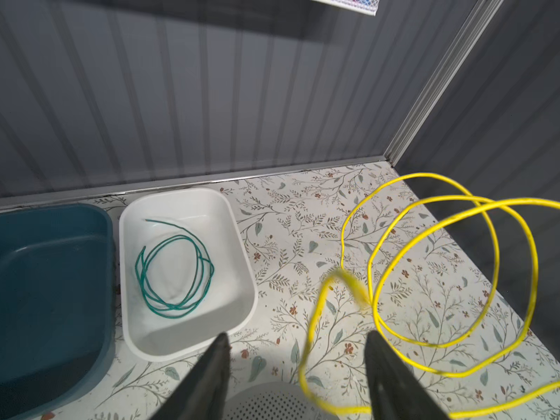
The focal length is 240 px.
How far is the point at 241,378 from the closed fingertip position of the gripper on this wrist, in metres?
0.298

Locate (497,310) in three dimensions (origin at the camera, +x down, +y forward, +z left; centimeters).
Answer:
(20.3, 47.3, -47.3)

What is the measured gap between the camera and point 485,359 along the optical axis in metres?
0.405

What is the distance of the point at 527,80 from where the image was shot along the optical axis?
1.482 feet

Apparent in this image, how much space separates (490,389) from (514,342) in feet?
0.423

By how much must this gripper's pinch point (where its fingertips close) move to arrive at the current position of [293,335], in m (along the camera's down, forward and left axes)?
(0.137, 0.284, -0.016)

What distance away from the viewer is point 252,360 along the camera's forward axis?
1.144 ft

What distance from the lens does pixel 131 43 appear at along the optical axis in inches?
14.06

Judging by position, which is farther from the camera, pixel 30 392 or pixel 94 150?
pixel 94 150

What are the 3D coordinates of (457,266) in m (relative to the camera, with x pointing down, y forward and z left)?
(0.126, 0.527, -0.423)

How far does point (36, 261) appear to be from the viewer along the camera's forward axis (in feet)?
1.235

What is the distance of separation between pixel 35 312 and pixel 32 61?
31.1cm

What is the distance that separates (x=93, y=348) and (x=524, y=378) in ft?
2.305

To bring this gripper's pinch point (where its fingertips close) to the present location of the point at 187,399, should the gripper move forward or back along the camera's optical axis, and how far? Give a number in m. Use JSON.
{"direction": "back", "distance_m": 0.029}

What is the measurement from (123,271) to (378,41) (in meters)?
0.599

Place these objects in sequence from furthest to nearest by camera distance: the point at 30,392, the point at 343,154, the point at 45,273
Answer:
the point at 343,154
the point at 45,273
the point at 30,392

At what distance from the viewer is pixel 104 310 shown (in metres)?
0.353

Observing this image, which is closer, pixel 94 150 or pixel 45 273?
pixel 45 273

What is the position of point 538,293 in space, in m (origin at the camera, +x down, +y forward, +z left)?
(0.176, 0.485, -0.583)

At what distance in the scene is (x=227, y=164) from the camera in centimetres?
58.4

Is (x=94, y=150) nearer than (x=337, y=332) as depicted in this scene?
No

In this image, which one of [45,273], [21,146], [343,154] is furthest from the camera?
[343,154]

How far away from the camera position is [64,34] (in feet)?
1.081

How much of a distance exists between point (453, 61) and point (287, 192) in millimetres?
520

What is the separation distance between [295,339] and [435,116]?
66.6 cm

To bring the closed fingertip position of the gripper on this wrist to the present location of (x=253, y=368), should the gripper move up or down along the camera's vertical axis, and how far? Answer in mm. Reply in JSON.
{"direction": "down", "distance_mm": 162}

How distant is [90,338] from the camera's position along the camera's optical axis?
331 millimetres
